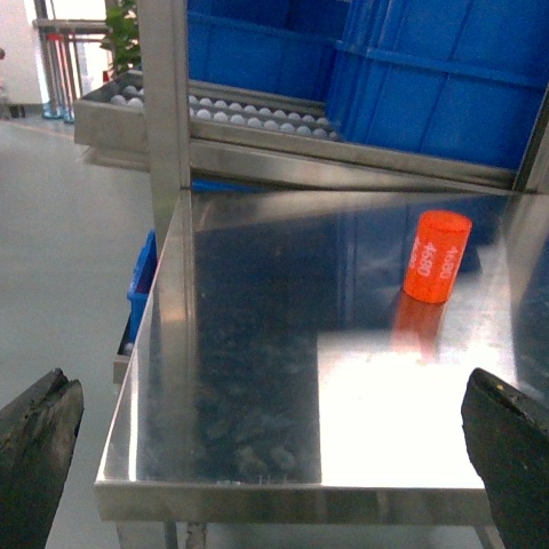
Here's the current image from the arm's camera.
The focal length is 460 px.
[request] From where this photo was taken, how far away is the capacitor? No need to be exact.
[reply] 439 millimetres
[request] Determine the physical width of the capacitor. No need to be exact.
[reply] 47 millimetres
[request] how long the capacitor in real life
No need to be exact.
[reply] 95 millimetres
